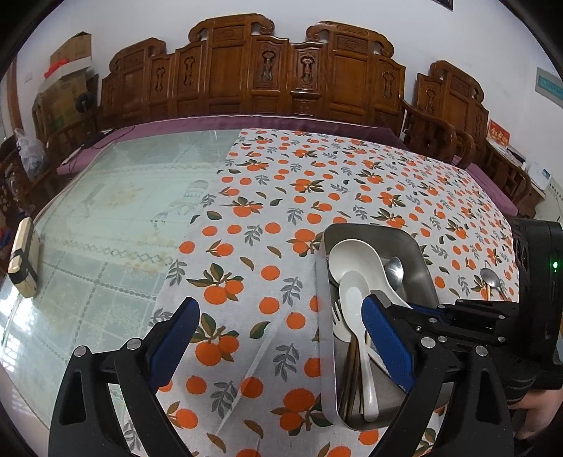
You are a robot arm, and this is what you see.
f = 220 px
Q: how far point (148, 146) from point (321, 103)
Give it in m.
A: 0.945 m
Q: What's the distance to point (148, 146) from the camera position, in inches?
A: 20.7 in
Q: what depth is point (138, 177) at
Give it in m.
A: 0.402 m
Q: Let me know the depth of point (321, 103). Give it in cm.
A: 103.6 cm
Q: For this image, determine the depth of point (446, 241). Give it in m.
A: 0.309 m
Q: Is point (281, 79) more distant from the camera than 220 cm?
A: no
